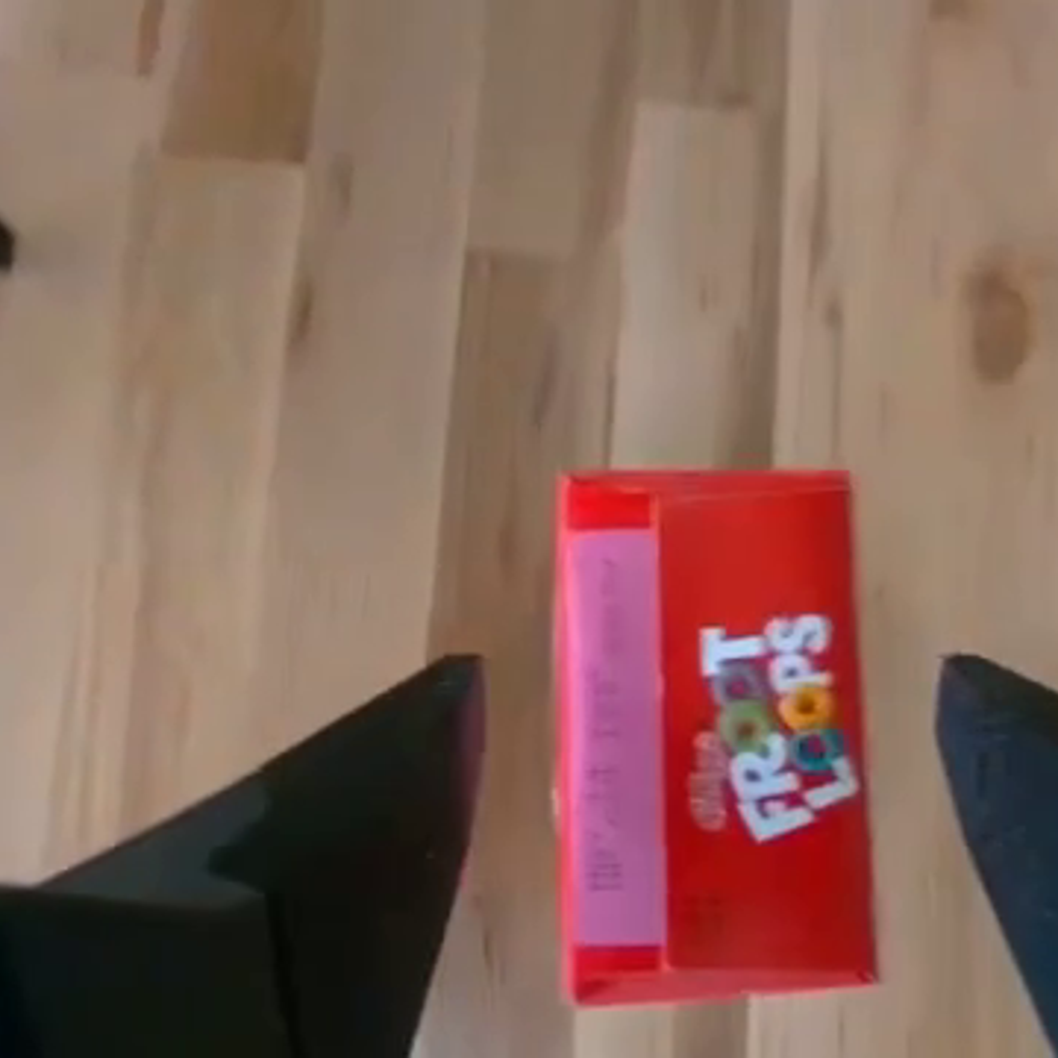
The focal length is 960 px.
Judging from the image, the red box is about 7.0 centimetres long.
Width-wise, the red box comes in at 4.1 centimetres.
